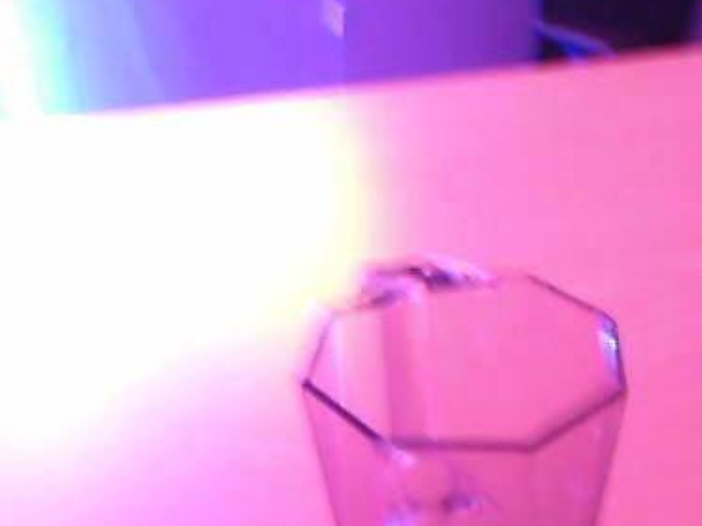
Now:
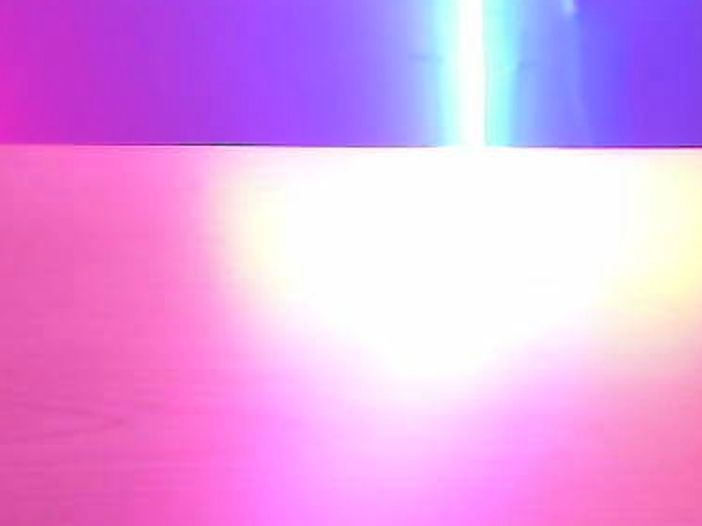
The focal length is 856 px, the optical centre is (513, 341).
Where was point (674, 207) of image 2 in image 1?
[193, 167]
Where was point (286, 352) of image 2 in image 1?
out of view
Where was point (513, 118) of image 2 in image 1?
[71, 92]
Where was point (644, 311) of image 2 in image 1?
[151, 282]
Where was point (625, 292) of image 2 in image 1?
[131, 265]
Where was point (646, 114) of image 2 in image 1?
[223, 72]
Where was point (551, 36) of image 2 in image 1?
out of view
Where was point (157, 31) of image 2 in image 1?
out of view
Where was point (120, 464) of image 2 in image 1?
out of view
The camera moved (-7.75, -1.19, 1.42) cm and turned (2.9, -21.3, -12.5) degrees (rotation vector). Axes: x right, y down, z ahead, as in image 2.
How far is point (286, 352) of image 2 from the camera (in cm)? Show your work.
Match in image 1: out of view, so can't triangulate
Estimated depth ~ 43.5 cm
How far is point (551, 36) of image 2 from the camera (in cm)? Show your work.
Match in image 1: out of view, so can't triangulate
Estimated depth ~ 181.6 cm
